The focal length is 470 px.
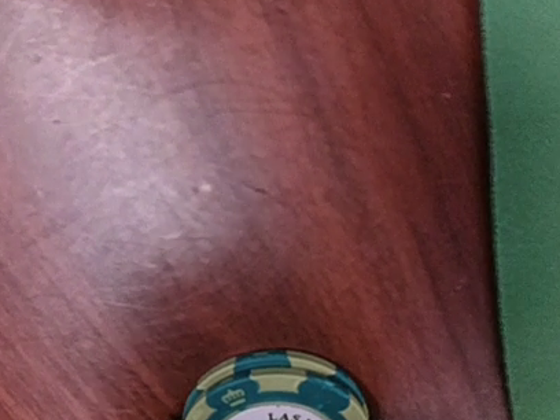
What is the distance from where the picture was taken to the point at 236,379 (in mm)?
85

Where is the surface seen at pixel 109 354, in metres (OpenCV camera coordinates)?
(-0.035, 0.030, 0.089)

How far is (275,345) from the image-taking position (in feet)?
0.291

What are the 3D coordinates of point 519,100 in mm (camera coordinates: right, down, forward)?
(44, -20, 77)

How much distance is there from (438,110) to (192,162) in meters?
0.045

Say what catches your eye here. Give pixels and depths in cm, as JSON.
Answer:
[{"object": "dark wooden table", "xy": [98, 191], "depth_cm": 8.1}]

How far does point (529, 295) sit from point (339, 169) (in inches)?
1.90

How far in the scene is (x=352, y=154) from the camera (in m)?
0.080

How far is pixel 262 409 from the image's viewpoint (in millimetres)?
86

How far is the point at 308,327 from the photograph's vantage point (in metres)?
0.088

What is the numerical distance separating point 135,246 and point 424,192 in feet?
0.178

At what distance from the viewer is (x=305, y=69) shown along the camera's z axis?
7.7 cm

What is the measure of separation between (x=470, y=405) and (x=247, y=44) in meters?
0.090

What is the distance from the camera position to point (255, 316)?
0.087 m

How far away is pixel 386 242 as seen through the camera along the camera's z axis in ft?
0.277
